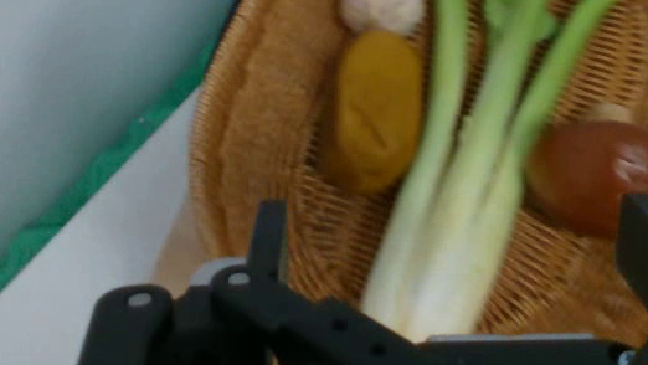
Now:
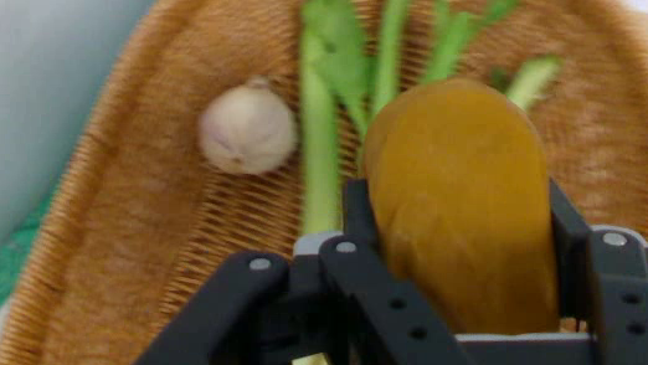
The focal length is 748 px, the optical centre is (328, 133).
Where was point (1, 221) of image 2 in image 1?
[132, 99]
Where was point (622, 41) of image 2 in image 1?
out of view
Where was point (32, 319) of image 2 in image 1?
[220, 88]
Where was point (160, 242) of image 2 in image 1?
[308, 65]
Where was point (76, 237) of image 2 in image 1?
[254, 34]
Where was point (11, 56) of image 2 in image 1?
out of view
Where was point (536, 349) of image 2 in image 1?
on the gripper
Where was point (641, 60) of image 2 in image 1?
out of view
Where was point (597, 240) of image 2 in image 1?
on the gripper
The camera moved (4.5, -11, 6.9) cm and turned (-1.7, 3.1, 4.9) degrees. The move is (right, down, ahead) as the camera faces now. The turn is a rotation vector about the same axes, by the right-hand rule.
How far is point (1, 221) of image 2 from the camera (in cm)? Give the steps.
Same point in image 1: (132, 99)
Lens distortion: small
Corrected for the turn = (132, 99) rotated by (1.7, -3.1, -4.9) degrees = (85, 95)
Shift in y = 95 - 221 = -126 px
Pixels from centre = 95 - 133 = -38 px
Depth = (focal length × move down - pixels from centre × move ahead) / shift = (748 × (-11) - (-38) × 6.9) / (-126) = (-8228 - (-262.2)) / (-126) = -7965.8 / (-126) = 63.2 cm
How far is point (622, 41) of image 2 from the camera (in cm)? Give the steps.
Same point in image 1: out of view, so can't triangulate
Estimated depth ≈ 36.0 cm
